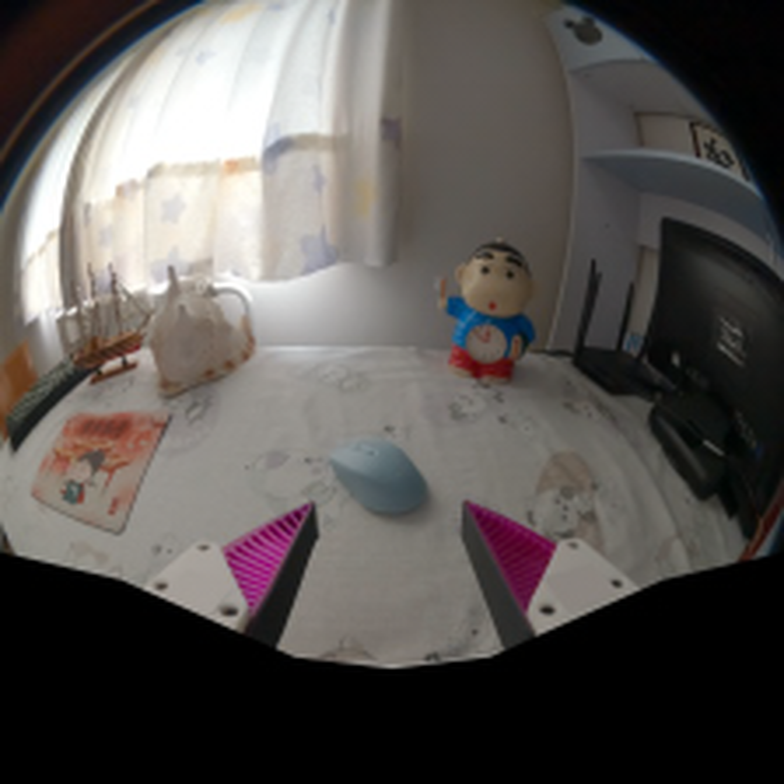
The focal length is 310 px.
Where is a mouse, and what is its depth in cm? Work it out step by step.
Location: (376, 470)
Edge pixels: (356, 495), (405, 455)
Size in pixels = √((405 − 356)² + (495 − 455)²) = 63 px
Physical size ≈ 5.8 cm
Depth = focal length × physical size / size in pixels = 310 × 5.8 / 63 = 28.5 cm
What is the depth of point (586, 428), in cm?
38.4
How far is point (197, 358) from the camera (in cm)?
39.5
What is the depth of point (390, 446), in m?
0.294
